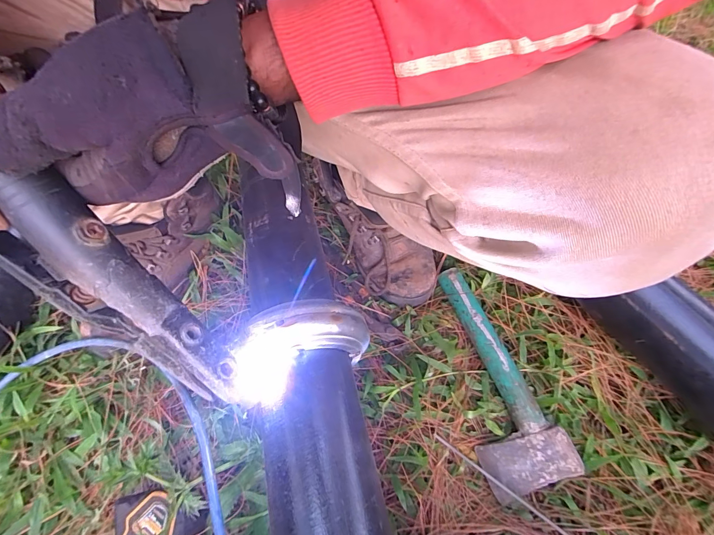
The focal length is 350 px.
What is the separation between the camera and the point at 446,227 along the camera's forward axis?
224mm

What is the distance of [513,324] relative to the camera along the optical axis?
1.471 feet

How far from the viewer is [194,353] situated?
227 mm

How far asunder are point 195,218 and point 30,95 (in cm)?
31.5

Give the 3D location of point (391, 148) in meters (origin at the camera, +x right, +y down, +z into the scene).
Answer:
(0.022, -0.078, 0.225)

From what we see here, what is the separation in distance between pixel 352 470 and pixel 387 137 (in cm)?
24.2

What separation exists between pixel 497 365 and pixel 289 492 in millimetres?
271

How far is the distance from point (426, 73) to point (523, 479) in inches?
15.43

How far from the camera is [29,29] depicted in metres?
0.247

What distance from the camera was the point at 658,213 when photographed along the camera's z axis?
0.459ft

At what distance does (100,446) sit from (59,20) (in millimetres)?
408

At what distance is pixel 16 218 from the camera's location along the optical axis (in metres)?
0.189

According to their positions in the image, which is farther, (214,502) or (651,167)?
(214,502)

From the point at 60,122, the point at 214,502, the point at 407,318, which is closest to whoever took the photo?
the point at 60,122

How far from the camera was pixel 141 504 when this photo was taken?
13.15 inches

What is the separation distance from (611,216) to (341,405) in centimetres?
22.9

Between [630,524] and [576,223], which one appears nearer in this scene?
[576,223]

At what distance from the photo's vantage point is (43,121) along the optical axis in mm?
158

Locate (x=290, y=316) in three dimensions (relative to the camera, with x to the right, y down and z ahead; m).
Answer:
(-0.055, 0.040, 0.283)

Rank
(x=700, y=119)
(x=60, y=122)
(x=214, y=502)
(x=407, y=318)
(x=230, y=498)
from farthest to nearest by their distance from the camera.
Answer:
(x=407, y=318) > (x=230, y=498) > (x=214, y=502) > (x=60, y=122) > (x=700, y=119)

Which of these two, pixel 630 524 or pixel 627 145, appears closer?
pixel 627 145

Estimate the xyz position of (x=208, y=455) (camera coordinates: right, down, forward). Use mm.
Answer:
(-146, 185, 340)

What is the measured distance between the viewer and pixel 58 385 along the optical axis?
0.426 meters
